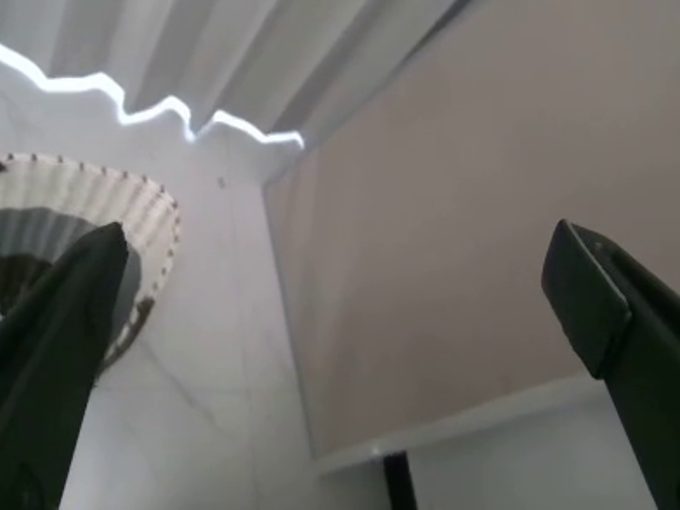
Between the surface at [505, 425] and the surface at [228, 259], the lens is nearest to the surface at [505, 425].
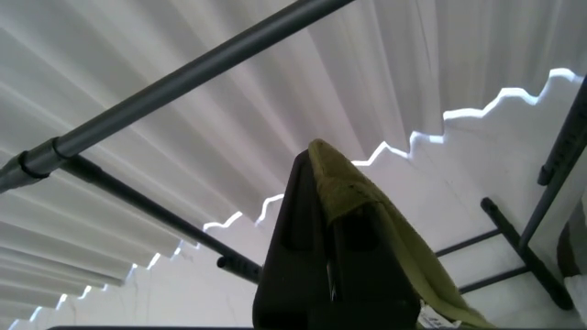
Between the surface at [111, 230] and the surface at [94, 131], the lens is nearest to the surface at [94, 131].
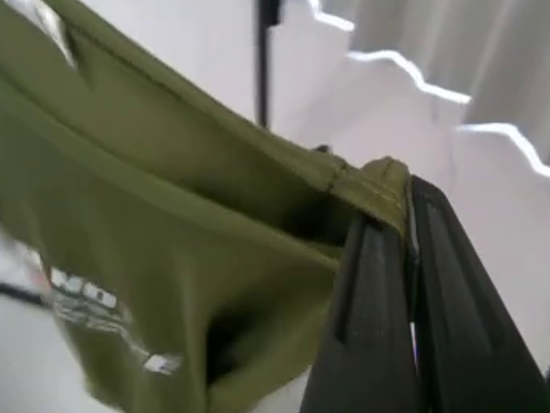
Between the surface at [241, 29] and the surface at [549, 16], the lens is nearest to the surface at [549, 16].
